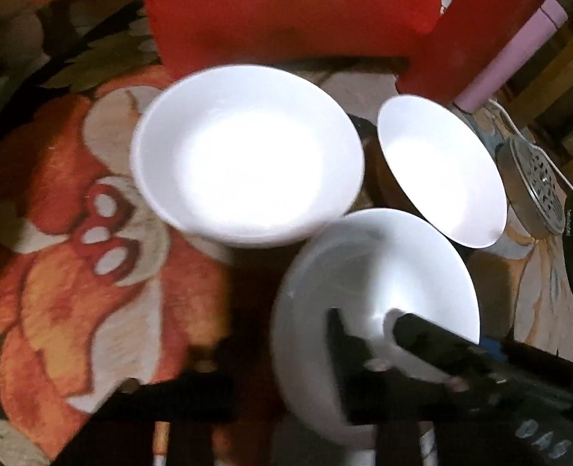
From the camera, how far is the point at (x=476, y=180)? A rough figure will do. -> ~6 in
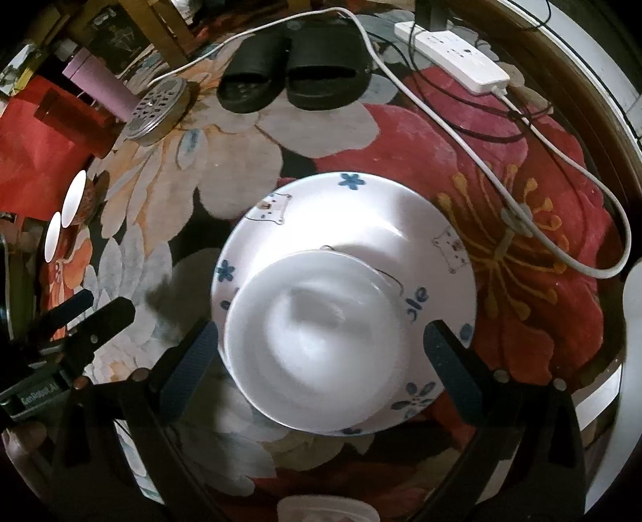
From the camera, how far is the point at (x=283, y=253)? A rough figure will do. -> ~8 in
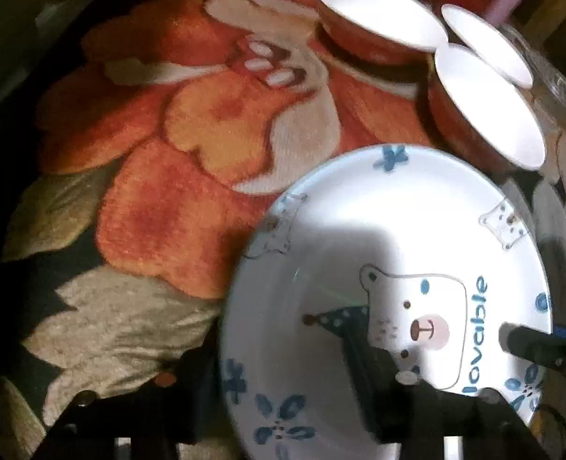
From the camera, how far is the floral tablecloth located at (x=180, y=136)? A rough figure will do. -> ~6 in
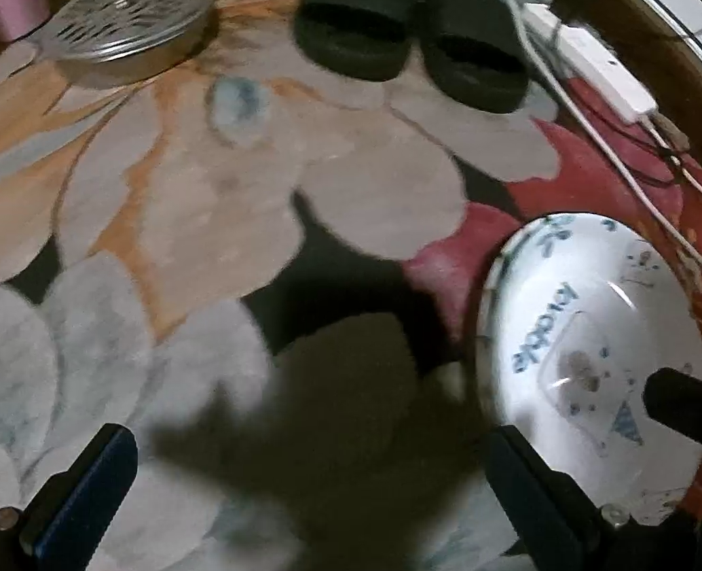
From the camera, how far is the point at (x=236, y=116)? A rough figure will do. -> ~10 in
